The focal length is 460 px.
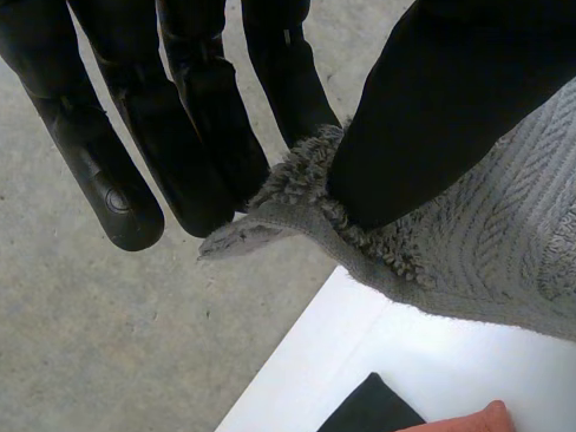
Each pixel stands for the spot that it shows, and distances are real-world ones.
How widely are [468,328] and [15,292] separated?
47.7 centimetres

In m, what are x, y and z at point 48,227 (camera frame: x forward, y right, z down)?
(0.524, -0.280, 0.013)

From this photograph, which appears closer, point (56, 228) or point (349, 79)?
point (56, 228)

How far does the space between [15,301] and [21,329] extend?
3.4 centimetres

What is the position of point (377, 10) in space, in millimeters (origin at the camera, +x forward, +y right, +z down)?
(660, 122, -283)

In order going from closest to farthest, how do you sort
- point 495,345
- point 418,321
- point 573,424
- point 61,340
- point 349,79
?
point 573,424 → point 495,345 → point 418,321 → point 61,340 → point 349,79

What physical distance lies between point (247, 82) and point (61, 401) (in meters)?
0.46

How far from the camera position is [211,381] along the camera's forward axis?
1.894ft

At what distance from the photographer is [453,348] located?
0.34 metres

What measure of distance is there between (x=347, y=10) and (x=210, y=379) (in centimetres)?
52.4

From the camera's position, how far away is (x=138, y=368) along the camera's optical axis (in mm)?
551

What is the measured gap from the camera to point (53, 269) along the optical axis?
1.720 ft

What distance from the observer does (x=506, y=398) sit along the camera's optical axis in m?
0.27

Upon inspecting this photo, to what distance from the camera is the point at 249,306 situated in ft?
1.95

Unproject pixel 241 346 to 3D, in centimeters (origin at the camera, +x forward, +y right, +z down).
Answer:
(59.0, -6.1, 16.9)

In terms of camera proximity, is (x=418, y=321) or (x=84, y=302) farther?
(x=84, y=302)

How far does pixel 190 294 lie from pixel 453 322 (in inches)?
13.02

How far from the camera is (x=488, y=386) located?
0.29 metres

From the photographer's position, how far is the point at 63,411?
522 millimetres

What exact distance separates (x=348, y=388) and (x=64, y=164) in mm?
402

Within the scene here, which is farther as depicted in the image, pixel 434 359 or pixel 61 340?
pixel 61 340

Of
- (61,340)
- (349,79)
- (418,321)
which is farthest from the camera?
(349,79)

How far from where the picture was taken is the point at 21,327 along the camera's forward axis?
1.678 feet
